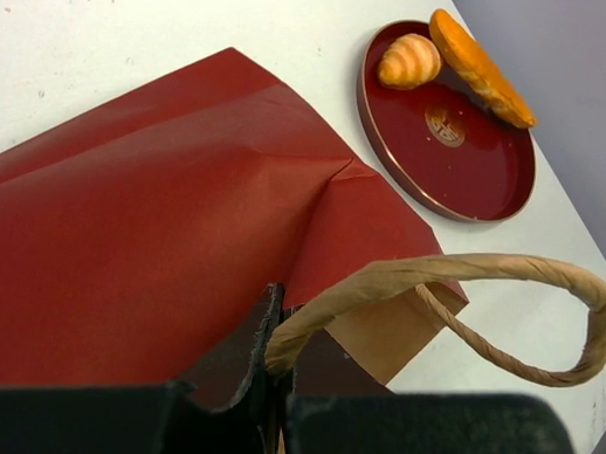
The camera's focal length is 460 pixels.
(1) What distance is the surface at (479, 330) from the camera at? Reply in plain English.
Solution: From the viewpoint of this photo, the surface at (479, 330) is 0.516 meters away.
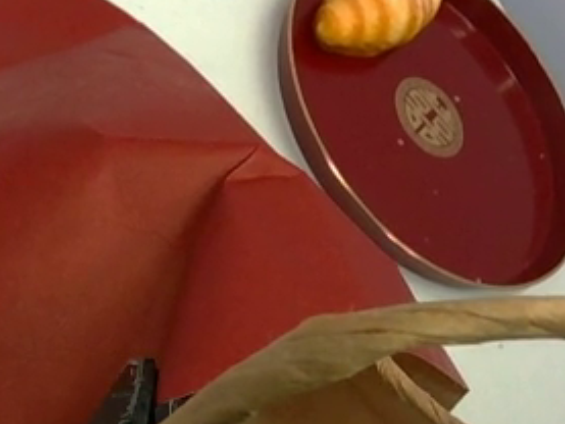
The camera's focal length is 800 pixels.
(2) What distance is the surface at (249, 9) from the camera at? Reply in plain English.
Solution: From the viewpoint of this photo, the surface at (249, 9) is 0.583 meters away.
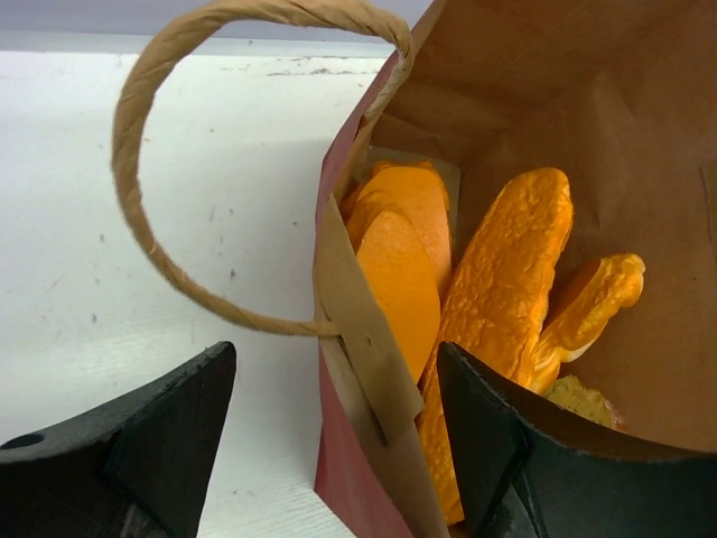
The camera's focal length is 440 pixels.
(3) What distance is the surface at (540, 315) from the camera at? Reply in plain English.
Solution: From the viewpoint of this photo, the surface at (540, 315) is 0.256 meters away.
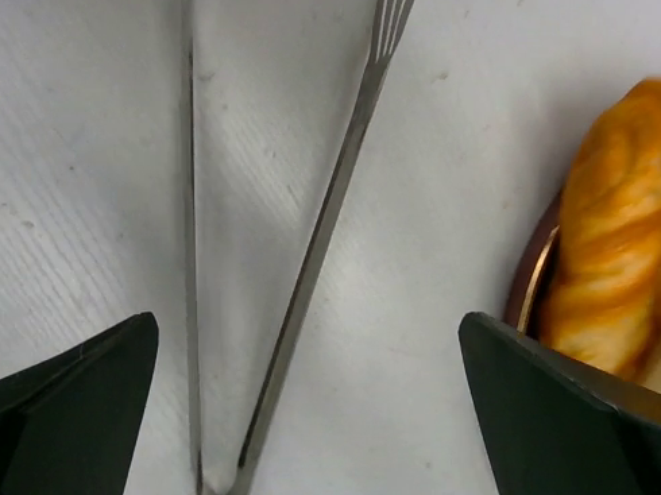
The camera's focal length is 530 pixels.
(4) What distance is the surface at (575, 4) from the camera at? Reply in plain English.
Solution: From the viewpoint of this photo, the surface at (575, 4) is 0.268 meters away.
